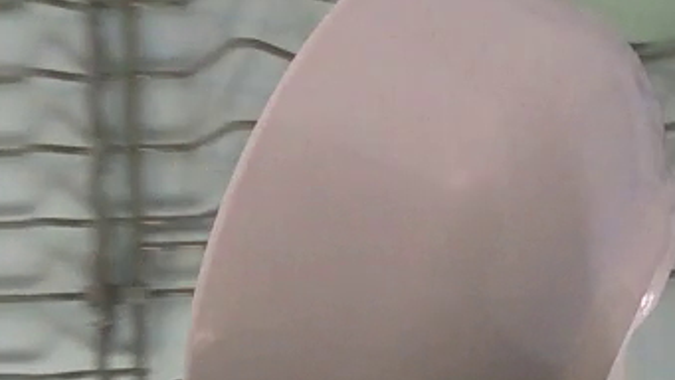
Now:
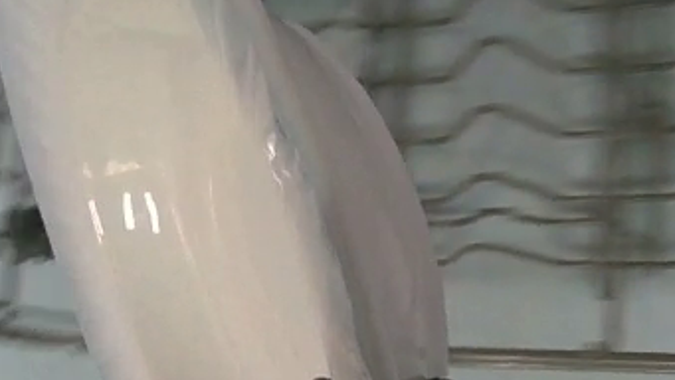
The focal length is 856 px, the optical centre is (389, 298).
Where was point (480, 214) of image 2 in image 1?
hidden
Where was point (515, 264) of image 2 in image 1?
hidden
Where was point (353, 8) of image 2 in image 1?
out of view
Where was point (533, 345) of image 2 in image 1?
out of view
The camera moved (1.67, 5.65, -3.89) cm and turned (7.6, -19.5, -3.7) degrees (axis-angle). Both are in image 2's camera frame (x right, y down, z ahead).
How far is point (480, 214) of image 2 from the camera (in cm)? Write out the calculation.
Same point in image 1: hidden, so can't triangulate
Estimated depth ~ 38.3 cm
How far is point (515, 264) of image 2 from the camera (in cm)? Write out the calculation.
Same point in image 1: hidden, so can't triangulate
Estimated depth ~ 38.2 cm
